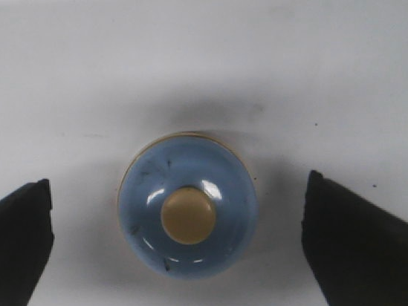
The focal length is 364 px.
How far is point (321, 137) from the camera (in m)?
0.185
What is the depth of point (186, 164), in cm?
14.2
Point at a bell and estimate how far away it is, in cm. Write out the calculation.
Pixel: (188, 206)
Edges: (175, 134), (199, 277)
Span in pixels = √((199 − 175)² + (277 − 134)²) = 145 px
True span ≈ 5.7 cm
Depth = focal length × true span ÷ span in pixels = 364 × 5.7 ÷ 145 = 14.3 cm
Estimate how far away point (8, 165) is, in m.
0.181
